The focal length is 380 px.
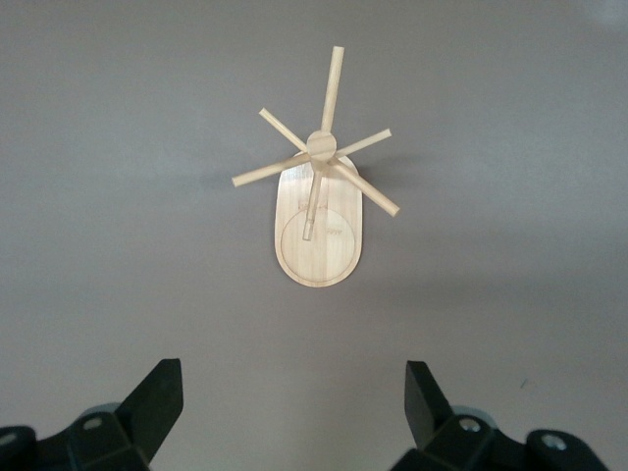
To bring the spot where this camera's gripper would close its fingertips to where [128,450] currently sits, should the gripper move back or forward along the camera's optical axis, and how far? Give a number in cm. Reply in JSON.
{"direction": "back", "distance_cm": 7.5}

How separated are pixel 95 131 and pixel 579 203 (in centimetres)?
77.5

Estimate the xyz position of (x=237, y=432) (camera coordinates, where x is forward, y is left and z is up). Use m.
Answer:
(0.657, 0.138, -0.335)

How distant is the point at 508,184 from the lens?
0.60 metres

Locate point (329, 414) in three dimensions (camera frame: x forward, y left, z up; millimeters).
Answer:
(651, -21, -300)

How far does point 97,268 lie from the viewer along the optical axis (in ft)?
2.04

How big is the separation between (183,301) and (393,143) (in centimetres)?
42.6

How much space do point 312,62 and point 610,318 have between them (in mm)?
638

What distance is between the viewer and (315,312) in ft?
2.06

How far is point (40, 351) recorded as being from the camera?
2.097 feet

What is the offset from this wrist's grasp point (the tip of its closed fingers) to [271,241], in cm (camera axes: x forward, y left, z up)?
(44.9, 6.3, 5.9)

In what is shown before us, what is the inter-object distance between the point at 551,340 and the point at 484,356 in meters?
0.12

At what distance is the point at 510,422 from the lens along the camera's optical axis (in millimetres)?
649

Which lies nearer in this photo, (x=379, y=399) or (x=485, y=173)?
(x=485, y=173)

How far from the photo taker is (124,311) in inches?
24.80

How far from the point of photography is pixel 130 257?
618 millimetres

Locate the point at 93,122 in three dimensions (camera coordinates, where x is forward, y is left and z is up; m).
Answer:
(0.591, 0.350, 0.184)

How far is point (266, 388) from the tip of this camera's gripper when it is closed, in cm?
52.3

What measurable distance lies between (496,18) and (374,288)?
0.45 m

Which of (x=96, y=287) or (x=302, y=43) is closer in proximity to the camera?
(x=302, y=43)

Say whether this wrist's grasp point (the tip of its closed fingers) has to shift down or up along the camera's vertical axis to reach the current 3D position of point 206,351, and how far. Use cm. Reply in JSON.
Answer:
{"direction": "down", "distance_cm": 12.6}

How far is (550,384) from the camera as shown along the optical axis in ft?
2.10

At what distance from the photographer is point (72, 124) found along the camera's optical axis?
59.1 centimetres

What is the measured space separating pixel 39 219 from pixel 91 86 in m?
0.23
